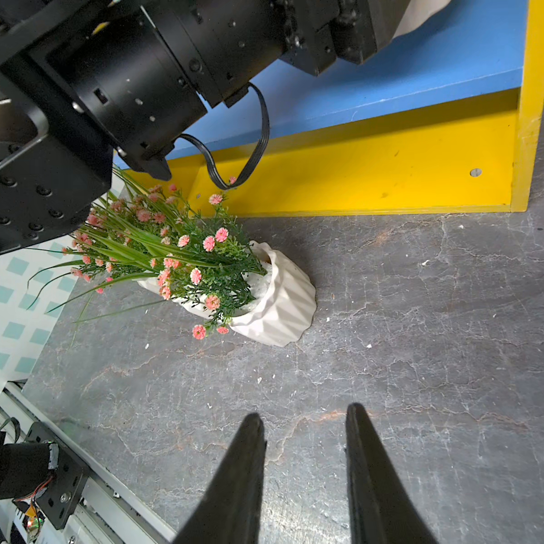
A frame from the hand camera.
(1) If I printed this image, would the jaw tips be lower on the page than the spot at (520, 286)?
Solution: Yes.
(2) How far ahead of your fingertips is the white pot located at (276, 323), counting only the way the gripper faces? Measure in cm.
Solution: About 18.3 centimeters.
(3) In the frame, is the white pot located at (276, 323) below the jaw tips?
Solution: No.
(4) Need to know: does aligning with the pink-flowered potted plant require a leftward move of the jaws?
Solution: Yes.
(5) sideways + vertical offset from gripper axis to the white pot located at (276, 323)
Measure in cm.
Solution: Left: 2.3 centimeters, then down: 9.7 centimeters.
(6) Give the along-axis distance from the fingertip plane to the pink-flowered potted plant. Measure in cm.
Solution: About 19.0 centimeters.
